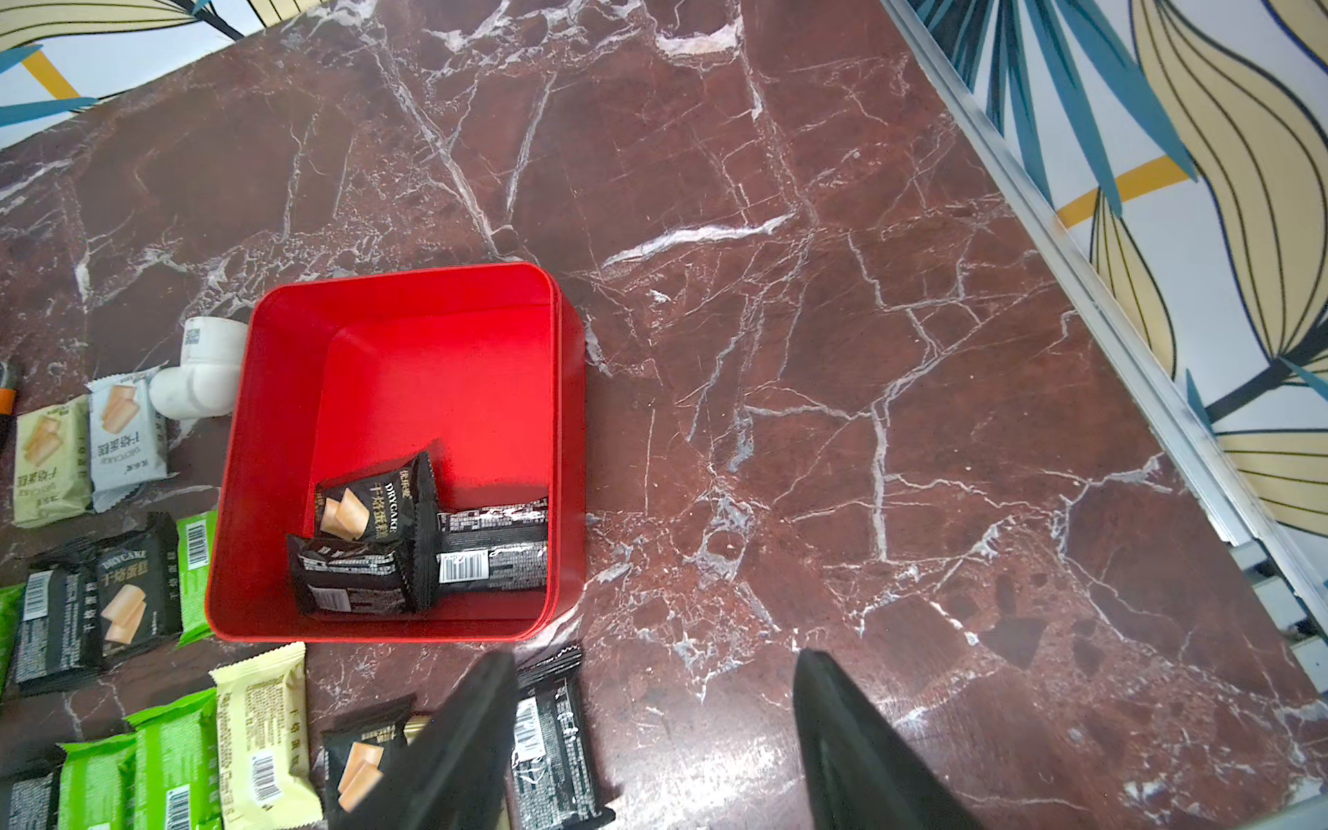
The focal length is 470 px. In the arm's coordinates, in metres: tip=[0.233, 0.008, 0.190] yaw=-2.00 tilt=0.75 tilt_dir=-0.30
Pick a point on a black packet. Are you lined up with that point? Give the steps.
Black packet: at (555, 785)
Going straight down, the gripper lands at: (692, 595)
Gap right in the picture ≈ -0.071 m
Gap up in the picture ≈ -0.087 m
Picture right, in the arm's axes = (cos(yaw), sin(yaw)) = (cos(-2.00), sin(-2.00)) = (-0.416, -0.909)
Picture up, in the arm's axes = (-sin(yaw), cos(yaw)) = (0.909, -0.416)
Move = gap right × picture right + gap up × picture up = -0.071 × (-0.416, -0.909) + (-0.087) × (0.909, -0.416) = (-0.050, 0.101) m
Target = tip + move = (0.233, 0.008) + (-0.050, 0.101) = (0.183, 0.109) m
Length of the move = √((-0.050)² + 0.101²) = 0.113 m
Lined up (within 0.02 m)? 0.113 ≥ 0.02, so no
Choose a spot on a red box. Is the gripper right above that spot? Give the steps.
Red box: at (394, 361)
Going straight down, the gripper lands at: (692, 595)
Gap right in the picture ≈ -0.200 m
Gap up in the picture ≈ 0.138 m
Picture right, in the arm's axes = (cos(yaw), sin(yaw)) = (cos(-2.00), sin(-2.00)) = (-0.416, -0.909)
Picture up, in the arm's axes = (-sin(yaw), cos(yaw)) = (0.909, -0.416)
Move = gap right × picture right + gap up × picture up = -0.200 × (-0.416, -0.909) + 0.138 × (0.909, -0.416) = (0.209, 0.124) m
Target = tip + move = (0.233, 0.008) + (0.209, 0.124) = (0.442, 0.132) m
Length of the move = √(0.209² + 0.124²) = 0.243 m
Lined up (within 0.02 m)? 0.243 ≥ 0.02, so no
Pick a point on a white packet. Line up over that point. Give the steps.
White packet: at (126, 427)
Going straight down, the gripper lands at: (692, 595)
Gap right in the picture ≈ -0.385 m
Gap up in the picture ≈ 0.097 m
Picture right, in the arm's axes = (cos(yaw), sin(yaw)) = (cos(-2.00), sin(-2.00)) = (-0.416, -0.909)
Picture up, in the arm's axes = (-sin(yaw), cos(yaw)) = (0.909, -0.416)
Move = gap right × picture right + gap up × picture up = -0.385 × (-0.416, -0.909) + 0.097 × (0.909, -0.416) = (0.248, 0.310) m
Target = tip + move = (0.233, 0.008) + (0.248, 0.310) = (0.481, 0.318) m
Length of the move = √(0.248² + 0.310²) = 0.397 m
Lined up before the move (within 0.02 m)? 0.397 ≥ 0.02, so no
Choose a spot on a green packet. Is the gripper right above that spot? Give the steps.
Green packet: at (177, 785)
Going straight down, the gripper lands at: (692, 595)
Gap right in the picture ≈ -0.295 m
Gap up in the picture ≈ -0.099 m
Picture right, in the arm's axes = (cos(yaw), sin(yaw)) = (cos(-2.00), sin(-2.00)) = (-0.416, -0.909)
Picture up, in the arm's axes = (-sin(yaw), cos(yaw)) = (0.909, -0.416)
Move = gap right × picture right + gap up × picture up = -0.295 × (-0.416, -0.909) + (-0.099) × (0.909, -0.416) = (0.033, 0.309) m
Target = tip + move = (0.233, 0.008) + (0.033, 0.309) = (0.266, 0.317) m
Length of the move = √(0.033² + 0.309²) = 0.311 m
Lined up (within 0.02 m)? 0.311 ≥ 0.02, so no
